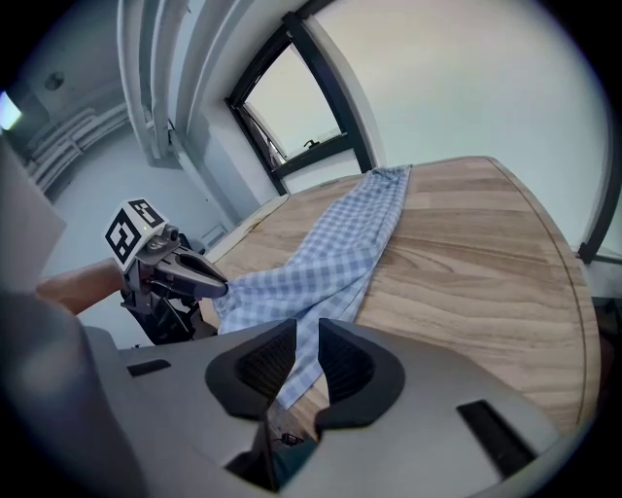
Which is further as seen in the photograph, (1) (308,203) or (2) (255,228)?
(2) (255,228)

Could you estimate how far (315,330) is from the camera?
0.15 meters

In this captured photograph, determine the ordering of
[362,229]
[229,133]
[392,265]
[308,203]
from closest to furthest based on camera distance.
[392,265]
[362,229]
[308,203]
[229,133]

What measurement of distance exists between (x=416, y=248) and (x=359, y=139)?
805 millimetres

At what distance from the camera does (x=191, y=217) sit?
170.0 centimetres

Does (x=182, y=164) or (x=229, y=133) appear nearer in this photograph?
(x=229, y=133)

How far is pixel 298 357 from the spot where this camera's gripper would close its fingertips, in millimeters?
83

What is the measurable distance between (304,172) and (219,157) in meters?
0.87

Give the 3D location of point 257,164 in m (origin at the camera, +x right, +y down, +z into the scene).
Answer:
(-0.483, -0.778, 1.261)

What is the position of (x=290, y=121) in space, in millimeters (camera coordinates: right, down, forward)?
(-149, -1065, 1025)

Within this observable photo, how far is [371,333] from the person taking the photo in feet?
0.25

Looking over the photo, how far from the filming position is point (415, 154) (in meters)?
0.65

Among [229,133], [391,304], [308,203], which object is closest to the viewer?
[391,304]

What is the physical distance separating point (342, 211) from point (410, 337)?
0.28m

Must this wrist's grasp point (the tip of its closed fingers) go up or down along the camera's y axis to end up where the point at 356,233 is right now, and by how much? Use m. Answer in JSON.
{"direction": "up", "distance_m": 0.076}

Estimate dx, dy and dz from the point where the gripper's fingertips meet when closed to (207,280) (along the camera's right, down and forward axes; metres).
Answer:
(-0.133, -0.005, 0.073)

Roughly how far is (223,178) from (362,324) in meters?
1.85

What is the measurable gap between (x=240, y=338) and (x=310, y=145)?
4.598 ft

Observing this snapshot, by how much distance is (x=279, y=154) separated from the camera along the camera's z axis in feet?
4.40

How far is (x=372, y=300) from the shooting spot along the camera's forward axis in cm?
16.8

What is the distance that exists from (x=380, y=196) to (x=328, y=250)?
196 millimetres

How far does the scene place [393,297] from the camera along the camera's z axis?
0.16 m

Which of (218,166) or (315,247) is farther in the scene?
(218,166)

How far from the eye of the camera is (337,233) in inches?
11.38

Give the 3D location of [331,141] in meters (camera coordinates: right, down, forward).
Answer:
(0.158, -0.685, 0.837)

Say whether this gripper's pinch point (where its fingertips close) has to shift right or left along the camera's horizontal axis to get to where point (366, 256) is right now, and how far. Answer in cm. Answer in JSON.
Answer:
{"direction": "right", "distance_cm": 9.4}

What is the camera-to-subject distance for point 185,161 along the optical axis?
125.2 cm
